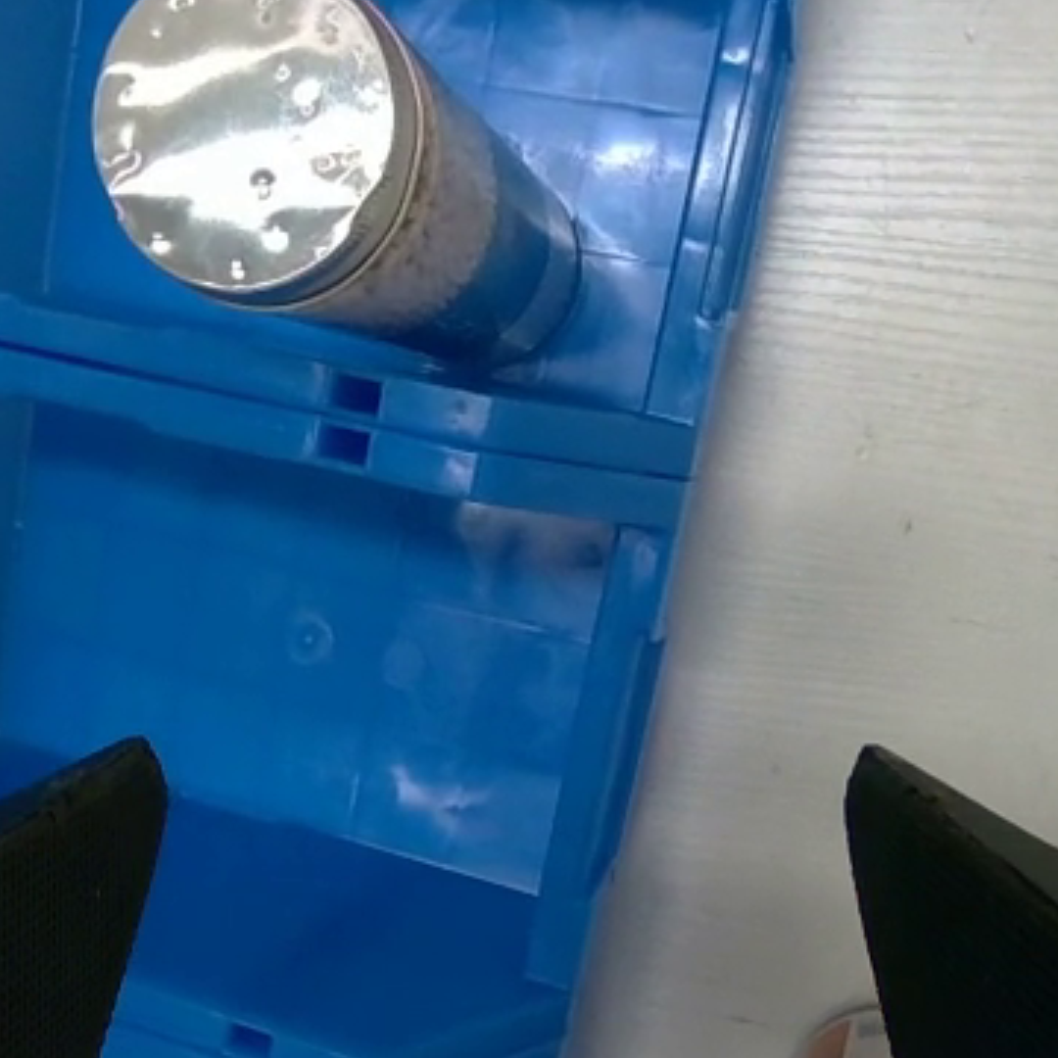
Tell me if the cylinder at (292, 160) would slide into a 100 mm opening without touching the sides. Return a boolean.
True
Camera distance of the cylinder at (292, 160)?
~0.193 m.
